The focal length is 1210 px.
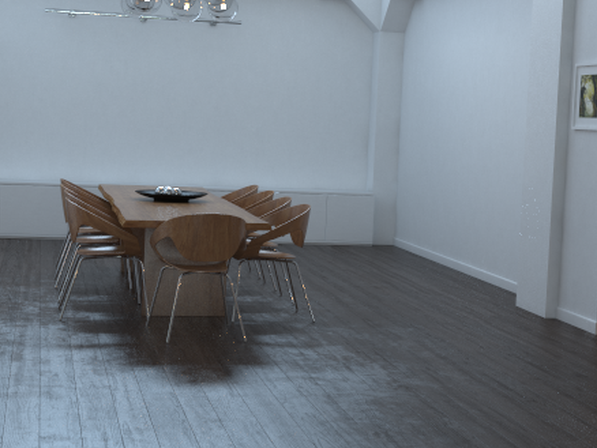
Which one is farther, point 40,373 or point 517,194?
point 517,194

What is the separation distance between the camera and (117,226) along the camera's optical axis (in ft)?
29.5

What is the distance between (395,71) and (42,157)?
4.23m

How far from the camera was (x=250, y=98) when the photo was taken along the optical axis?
14.3m

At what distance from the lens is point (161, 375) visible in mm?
6804

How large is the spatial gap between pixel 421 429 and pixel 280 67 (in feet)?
29.6

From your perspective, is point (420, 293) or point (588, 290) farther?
point (420, 293)

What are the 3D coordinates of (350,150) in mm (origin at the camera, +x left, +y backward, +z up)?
(-638, -14615, 893)

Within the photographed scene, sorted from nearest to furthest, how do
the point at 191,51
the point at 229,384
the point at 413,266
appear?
the point at 229,384, the point at 413,266, the point at 191,51

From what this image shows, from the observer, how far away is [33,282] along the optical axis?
1017cm

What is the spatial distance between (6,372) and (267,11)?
8.32 metres

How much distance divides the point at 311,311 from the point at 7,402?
3.14 metres

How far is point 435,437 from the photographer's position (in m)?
5.68

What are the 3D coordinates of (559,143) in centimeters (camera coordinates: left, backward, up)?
(-202, -928, 62)

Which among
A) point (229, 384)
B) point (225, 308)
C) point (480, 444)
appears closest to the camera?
point (480, 444)

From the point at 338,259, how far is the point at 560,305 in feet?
12.5

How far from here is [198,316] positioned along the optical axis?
8.80 m

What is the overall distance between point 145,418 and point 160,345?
6.08 feet

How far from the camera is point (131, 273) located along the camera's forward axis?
11.0 meters

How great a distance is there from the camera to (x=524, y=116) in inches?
420

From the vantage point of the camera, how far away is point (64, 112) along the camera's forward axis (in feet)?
45.5

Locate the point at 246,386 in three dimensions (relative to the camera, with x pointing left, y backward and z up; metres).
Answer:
(0.28, -6.62, -0.88)

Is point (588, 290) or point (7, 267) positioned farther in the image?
point (7, 267)
